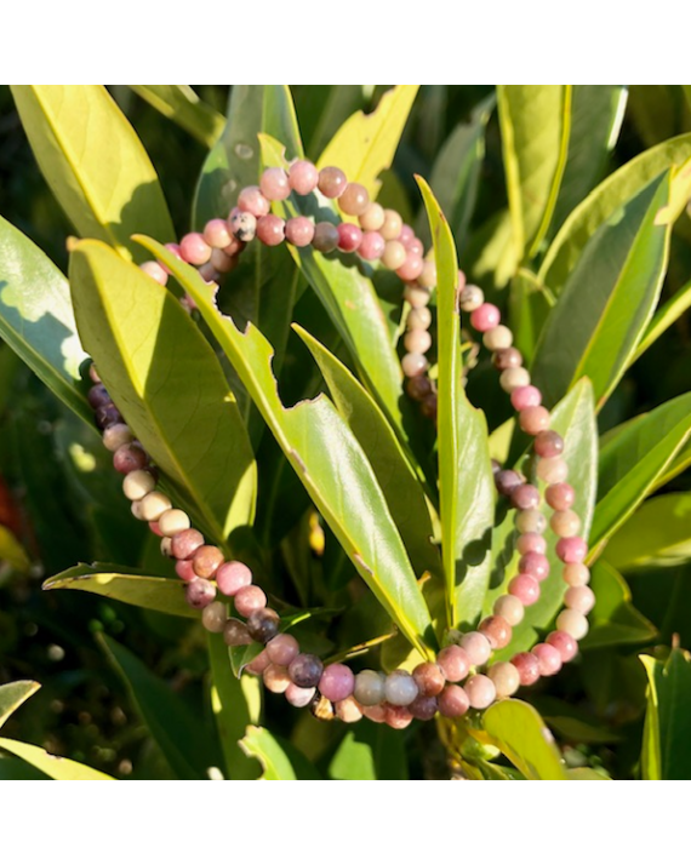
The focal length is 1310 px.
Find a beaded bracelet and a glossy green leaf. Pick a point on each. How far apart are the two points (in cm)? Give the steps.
Beaded bracelet: at (520, 494), depth ~ 17.7 cm
Glossy green leaf: at (457, 447), depth ~ 15.6 cm
Difference across the image ~ 1.2 cm
Depth difference = 17.7 - 15.6 = 2.1 cm
Straight-line distance = sqrt(difference across the image**2 + depth difference**2) = sqrt(1.2**2 + 2.1**2) = 2.4 cm
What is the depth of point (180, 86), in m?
0.208
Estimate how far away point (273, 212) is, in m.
0.181
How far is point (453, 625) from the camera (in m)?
0.169
